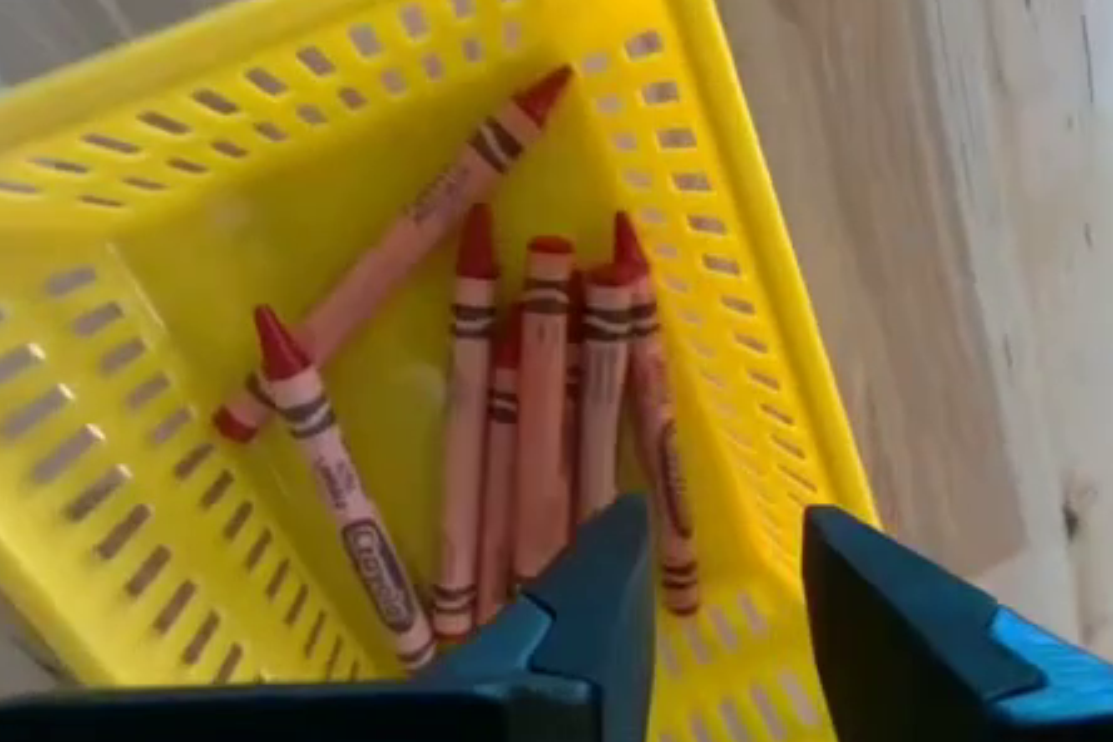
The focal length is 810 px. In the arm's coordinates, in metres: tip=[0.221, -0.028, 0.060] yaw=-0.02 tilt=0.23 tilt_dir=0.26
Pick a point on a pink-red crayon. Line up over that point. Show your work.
Pink-red crayon: at (515, 126)
Spot straight below the gripper: (655, 395)
Error right in the image ≈ -0.027 m
Error up in the image ≈ 0.053 m
Image right, in the arm's axes = (cos(yaw), sin(yaw)) = (cos(-0.02), sin(-0.02)) = (1.000, -0.020)
Image up, in the arm's axes = (-sin(yaw), cos(yaw)) = (0.020, 1.000)
Move = error right * image right + error up * image up = -0.027 * (1.000, -0.020) + 0.053 * (0.020, 1.000) = (-0.026, 0.054) m
Target = tip + move = (0.221, -0.028) + (-0.026, 0.054) = (0.195, 0.026) m
Distance to move = sqrt((-0.026)^2 + 0.054^2) = 0.060 m
Lined up already (within 0.02 m)? 0.060 >= 0.02, so no
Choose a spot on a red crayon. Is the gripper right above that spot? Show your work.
Red crayon: at (647, 364)
Spot straight below the gripper: (655, 395)
Error right in the image ≈ -0.002 m
Error up in the image ≈ 0.007 m
Image right, in the arm's axes = (cos(yaw), sin(yaw)) = (cos(-0.02), sin(-0.02)) = (1.000, -0.020)
Image up, in the arm's axes = (-sin(yaw), cos(yaw)) = (0.020, 1.000)
Move = error right * image right + error up * image up = -0.002 * (1.000, -0.020) + 0.007 * (0.020, 1.000) = (-0.002, 0.007) m
Target = tip + move = (0.221, -0.028) + (-0.002, 0.007) = (0.219, -0.021) m
Distance to move = sqrt((-0.002)^2 + 0.007^2) = 0.007 m
Lined up (within 0.02 m)? 0.007 < 0.02, so yes
